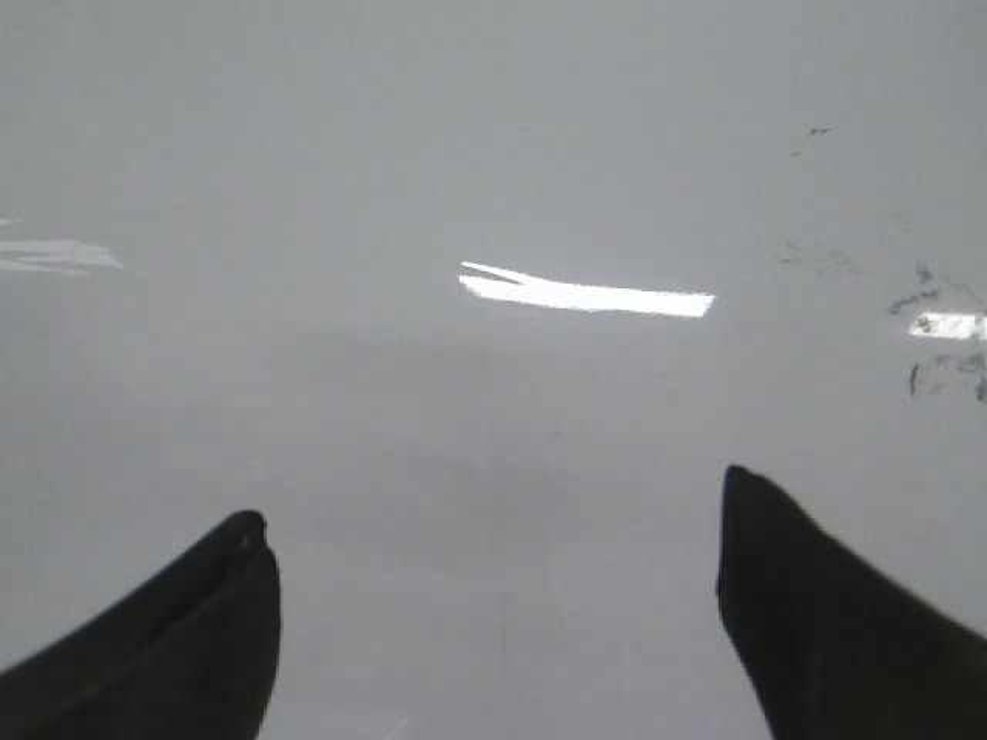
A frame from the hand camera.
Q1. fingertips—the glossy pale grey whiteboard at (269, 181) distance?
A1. Roughly 27.8 cm.

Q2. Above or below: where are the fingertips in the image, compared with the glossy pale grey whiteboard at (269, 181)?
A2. Below.

